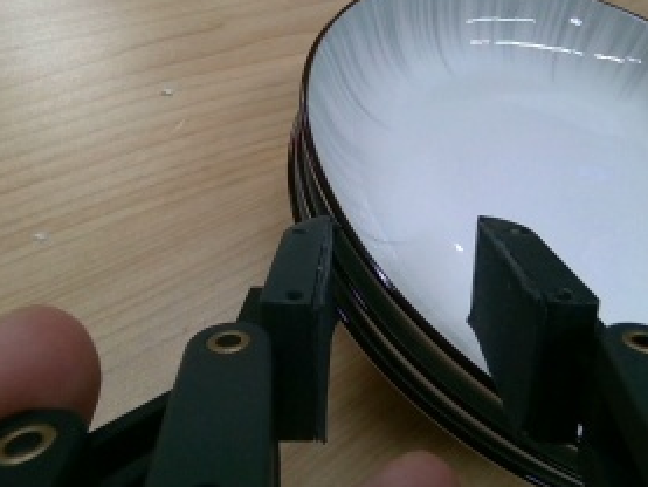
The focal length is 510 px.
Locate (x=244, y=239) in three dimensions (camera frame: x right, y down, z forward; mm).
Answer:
(-24, -1, 159)

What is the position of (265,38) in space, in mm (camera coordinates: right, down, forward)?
(-25, -89, 221)

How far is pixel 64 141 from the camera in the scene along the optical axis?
0.169m

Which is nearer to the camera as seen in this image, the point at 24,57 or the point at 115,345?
the point at 115,345

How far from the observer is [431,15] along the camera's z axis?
0.178m

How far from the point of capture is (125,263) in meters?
0.148

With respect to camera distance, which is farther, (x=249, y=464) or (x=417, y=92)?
(x=417, y=92)

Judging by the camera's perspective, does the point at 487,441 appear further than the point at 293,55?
No

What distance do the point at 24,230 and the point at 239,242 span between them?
0.059 meters

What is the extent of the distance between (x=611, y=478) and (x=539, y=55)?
176 millimetres

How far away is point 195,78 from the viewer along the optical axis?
0.198 meters

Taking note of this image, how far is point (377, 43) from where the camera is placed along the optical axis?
0.167 m

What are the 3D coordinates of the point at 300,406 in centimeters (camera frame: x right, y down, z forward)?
(-0.3, 2.3, 7.4)

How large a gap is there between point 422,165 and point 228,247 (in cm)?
6.8

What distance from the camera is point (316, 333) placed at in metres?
0.073

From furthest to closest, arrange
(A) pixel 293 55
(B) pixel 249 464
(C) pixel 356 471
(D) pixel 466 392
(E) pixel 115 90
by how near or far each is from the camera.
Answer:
(A) pixel 293 55 → (E) pixel 115 90 → (C) pixel 356 471 → (D) pixel 466 392 → (B) pixel 249 464

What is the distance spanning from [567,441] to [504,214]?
0.340 feet

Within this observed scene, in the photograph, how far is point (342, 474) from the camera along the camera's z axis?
12.5 centimetres

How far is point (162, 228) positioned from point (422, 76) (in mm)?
104

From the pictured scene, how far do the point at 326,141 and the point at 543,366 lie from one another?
9.1cm

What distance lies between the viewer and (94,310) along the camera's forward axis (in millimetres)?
138

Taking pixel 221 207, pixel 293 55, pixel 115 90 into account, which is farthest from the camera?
pixel 293 55

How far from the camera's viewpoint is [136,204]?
0.524 ft
